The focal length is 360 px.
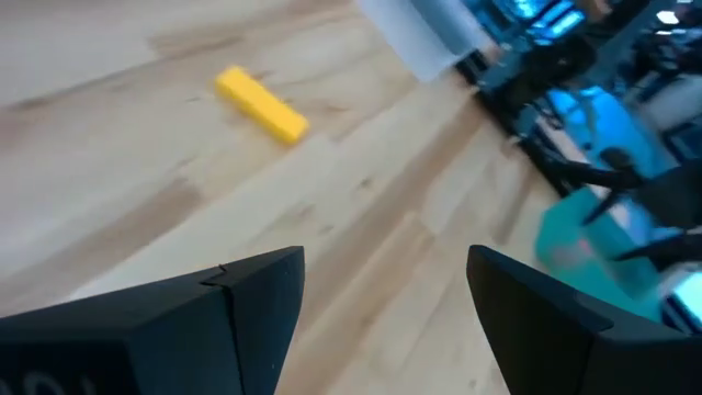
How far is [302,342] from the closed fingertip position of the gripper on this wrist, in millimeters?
205

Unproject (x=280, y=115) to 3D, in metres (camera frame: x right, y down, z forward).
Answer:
(-0.071, -0.082, 0.342)

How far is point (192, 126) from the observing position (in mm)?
306

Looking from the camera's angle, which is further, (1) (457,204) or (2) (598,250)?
(2) (598,250)

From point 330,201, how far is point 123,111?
0.190 metres

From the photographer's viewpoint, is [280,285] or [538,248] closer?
[280,285]

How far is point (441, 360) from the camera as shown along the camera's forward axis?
1.145ft

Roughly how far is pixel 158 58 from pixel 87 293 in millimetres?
205

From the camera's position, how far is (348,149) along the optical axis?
392 mm

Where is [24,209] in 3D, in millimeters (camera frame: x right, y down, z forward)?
(-210, 5, 224)

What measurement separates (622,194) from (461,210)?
0.696 feet

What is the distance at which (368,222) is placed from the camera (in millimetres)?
367

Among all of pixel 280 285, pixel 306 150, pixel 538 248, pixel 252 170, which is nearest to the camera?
pixel 280 285

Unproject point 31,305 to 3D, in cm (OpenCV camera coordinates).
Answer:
(-19.1, 6.2, 20.8)

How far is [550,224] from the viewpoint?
0.519 metres

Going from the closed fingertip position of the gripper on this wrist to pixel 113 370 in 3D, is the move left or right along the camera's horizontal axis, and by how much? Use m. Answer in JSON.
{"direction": "left", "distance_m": 0.035}

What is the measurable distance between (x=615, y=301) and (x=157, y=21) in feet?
2.072

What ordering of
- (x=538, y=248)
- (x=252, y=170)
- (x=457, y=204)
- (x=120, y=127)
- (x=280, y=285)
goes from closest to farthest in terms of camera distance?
(x=280, y=285) < (x=120, y=127) < (x=252, y=170) < (x=457, y=204) < (x=538, y=248)

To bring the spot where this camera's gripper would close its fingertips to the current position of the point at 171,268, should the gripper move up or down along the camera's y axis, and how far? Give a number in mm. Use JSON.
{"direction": "down", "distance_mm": 30}

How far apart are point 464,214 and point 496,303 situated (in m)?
0.381

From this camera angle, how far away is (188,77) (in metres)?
0.321

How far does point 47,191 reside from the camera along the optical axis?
234mm

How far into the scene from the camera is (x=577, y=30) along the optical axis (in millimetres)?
486

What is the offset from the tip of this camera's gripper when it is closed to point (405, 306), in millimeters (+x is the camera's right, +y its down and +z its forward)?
(40, 85, 241)

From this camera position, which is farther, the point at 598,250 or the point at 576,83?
the point at 598,250

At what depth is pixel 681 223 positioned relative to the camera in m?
0.371

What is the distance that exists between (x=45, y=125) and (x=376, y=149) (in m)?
0.296
